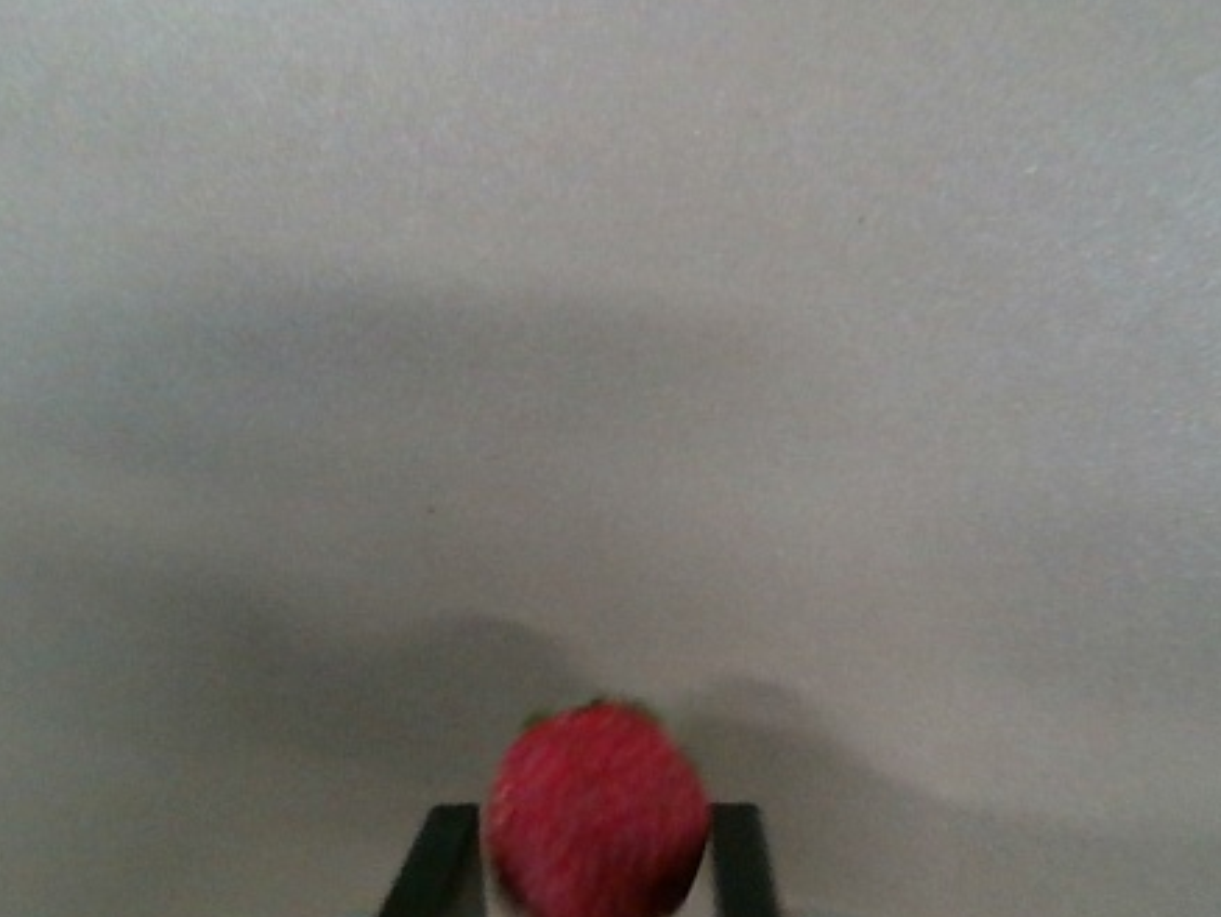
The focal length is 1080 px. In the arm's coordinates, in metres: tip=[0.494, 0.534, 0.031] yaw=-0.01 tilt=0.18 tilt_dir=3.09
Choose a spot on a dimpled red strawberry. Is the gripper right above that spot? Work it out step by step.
Dimpled red strawberry: at (595, 829)
Spot straight below the gripper: (593, 862)
Error right in the picture: about 0.005 m
Error up in the picture: about 0.014 m
Picture right, in the arm's axes = (cos(yaw), sin(yaw)) = (cos(-0.01), sin(-0.01)) = (1.000, -0.010)
Picture up, in the arm's axes = (-sin(yaw), cos(yaw)) = (0.010, 1.000)
Move = error right * picture right + error up * picture up = 0.005 * (1.000, -0.010) + 0.014 * (0.010, 1.000) = (0.005, 0.014) m
Target = tip + move = (0.494, 0.534) + (0.005, 0.014) = (0.499, 0.548) m
Distance to move = sqrt(0.005^2 + 0.014^2) = 0.015 m
Lined up (within 0.02 m)? 0.015 < 0.02, so yes
